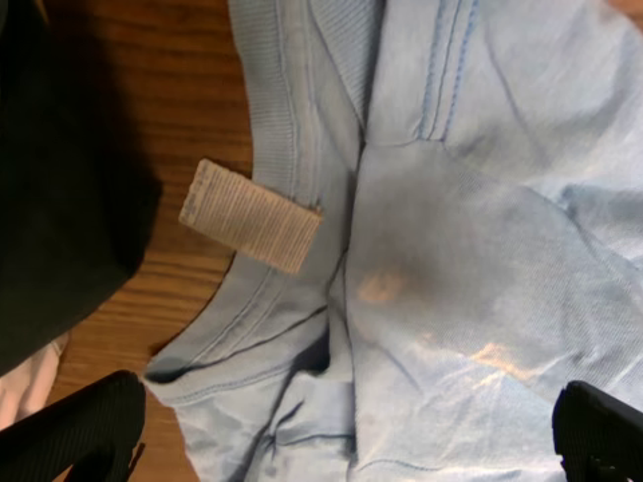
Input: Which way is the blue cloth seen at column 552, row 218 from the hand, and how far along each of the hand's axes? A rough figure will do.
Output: 7 cm to the right, 1 cm up, 7 cm forward
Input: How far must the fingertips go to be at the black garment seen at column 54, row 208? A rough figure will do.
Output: 10 cm
